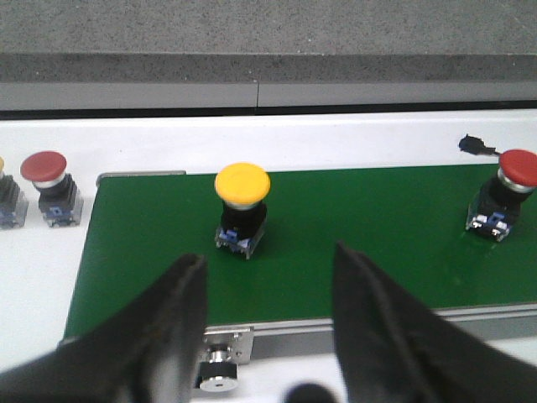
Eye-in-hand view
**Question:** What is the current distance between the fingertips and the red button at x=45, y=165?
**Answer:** 32.7 centimeters

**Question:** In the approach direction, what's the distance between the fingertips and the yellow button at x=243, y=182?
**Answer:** 17.8 centimeters

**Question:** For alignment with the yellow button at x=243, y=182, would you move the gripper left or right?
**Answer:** left

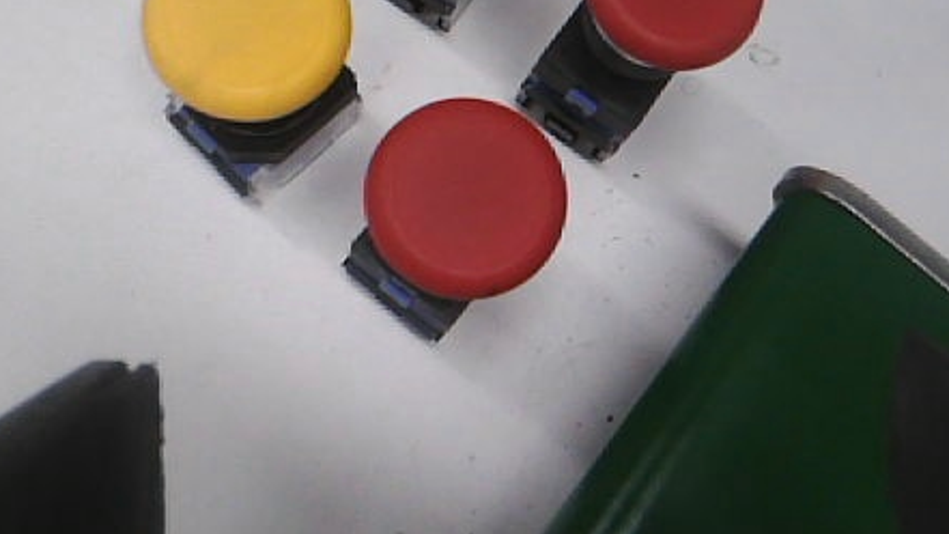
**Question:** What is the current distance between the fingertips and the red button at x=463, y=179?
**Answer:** 8.9 centimeters

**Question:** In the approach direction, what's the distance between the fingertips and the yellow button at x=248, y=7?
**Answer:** 10.2 centimeters

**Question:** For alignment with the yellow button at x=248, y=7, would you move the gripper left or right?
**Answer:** left

